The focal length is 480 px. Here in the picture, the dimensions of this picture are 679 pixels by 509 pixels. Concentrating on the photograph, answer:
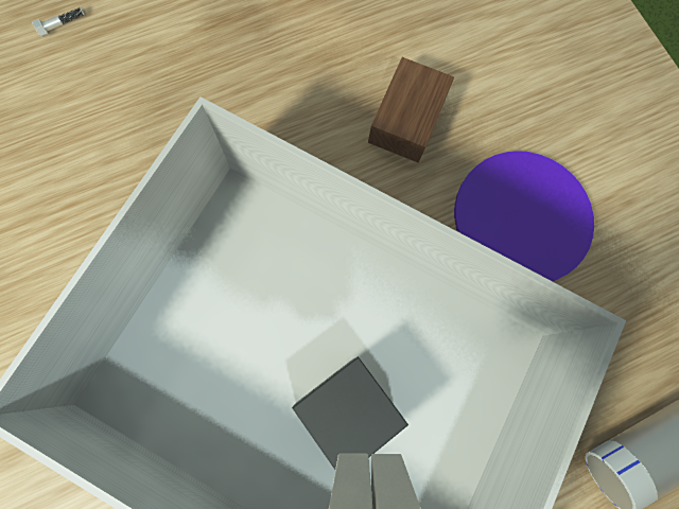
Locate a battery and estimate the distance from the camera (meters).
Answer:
(639, 460), 0.241 meters

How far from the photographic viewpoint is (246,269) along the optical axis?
0.935ft

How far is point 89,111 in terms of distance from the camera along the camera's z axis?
30.9 cm

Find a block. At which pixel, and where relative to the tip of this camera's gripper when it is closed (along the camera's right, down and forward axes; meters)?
(410,109), offset (0.033, -0.158, 0.143)

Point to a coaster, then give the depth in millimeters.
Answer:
[526, 212], 299 millimeters

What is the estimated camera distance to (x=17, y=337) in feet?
0.899

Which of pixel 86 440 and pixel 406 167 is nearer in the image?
pixel 86 440

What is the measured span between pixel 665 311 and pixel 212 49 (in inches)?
13.05

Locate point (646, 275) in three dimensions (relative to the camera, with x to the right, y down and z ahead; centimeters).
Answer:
(18.9, 1.3, 29.7)

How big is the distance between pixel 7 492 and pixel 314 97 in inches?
11.25

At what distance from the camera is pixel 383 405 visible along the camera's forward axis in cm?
23.1

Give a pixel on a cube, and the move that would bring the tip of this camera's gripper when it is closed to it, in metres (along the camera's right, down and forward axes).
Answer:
[349, 414], offset (-0.005, 0.006, 0.080)

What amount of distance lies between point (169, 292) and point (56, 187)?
9.9 centimetres

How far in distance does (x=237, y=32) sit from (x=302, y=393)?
0.240 metres

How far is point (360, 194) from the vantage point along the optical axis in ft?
0.752

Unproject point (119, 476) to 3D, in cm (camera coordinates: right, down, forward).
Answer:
(-9.5, 9.6, 20.8)

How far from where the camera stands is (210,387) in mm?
268

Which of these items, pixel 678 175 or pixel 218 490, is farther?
pixel 678 175

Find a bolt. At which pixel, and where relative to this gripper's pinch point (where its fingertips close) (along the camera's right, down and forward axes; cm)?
(56, 21), offset (-19.4, -22.3, 16.7)

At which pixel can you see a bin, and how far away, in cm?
[274, 315], 27.9 cm

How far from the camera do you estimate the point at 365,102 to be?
0.318m

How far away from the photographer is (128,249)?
234mm

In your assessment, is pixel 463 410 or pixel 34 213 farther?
pixel 34 213
